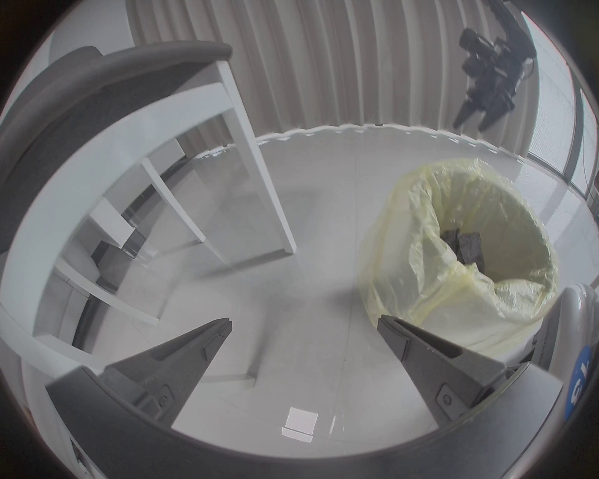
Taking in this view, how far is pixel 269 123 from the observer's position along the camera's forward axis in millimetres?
1129

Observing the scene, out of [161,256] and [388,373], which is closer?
[388,373]

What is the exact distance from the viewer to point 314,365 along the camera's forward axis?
0.281m

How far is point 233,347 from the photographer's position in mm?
326

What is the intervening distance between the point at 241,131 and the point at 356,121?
1.140 metres

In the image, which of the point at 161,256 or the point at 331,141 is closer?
the point at 161,256

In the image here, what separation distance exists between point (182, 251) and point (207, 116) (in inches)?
23.64

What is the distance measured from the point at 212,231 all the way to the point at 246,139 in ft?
1.631

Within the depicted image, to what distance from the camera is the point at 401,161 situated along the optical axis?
70.6 cm

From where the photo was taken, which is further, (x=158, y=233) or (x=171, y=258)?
(x=158, y=233)

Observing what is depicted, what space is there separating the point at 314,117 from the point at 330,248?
43.63 inches

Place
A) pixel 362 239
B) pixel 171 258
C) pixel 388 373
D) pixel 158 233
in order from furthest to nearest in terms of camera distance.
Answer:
pixel 158 233, pixel 171 258, pixel 362 239, pixel 388 373

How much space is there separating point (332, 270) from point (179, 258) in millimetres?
581

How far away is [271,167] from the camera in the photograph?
0.897 metres

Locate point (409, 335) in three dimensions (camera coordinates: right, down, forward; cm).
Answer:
(5.3, 4.5, 6.0)

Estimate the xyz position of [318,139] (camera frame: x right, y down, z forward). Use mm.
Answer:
(145, -743, 1078)

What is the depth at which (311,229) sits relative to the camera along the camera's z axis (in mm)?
523

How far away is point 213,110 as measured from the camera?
145mm

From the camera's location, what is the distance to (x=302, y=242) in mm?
497

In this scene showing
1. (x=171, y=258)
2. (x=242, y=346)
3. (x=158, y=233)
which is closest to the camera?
(x=242, y=346)

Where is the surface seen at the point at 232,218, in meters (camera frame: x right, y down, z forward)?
(-0.276, -0.091, 0.647)

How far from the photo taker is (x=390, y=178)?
635mm

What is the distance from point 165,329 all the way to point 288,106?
1471mm
